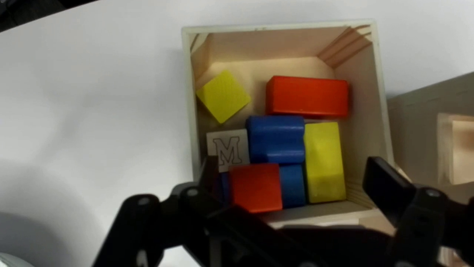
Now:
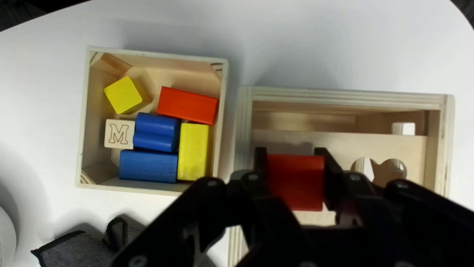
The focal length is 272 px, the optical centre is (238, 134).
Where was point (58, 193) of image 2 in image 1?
hidden
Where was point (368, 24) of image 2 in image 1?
out of view
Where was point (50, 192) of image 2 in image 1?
hidden
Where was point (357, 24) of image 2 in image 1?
out of view
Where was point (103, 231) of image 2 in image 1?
out of view
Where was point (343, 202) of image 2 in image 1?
on the gripper
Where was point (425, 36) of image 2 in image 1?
out of view
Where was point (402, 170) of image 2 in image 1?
out of view
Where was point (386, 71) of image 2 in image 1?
out of view
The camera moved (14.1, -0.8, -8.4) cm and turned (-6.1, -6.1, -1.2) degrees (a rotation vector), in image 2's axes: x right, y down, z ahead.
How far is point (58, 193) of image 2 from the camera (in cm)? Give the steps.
Match in image 1: hidden, so can't triangulate
Depth ≈ 31.6 cm
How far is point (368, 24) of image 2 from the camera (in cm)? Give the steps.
Match in image 1: out of view, so can't triangulate
Depth ≈ 31.3 cm
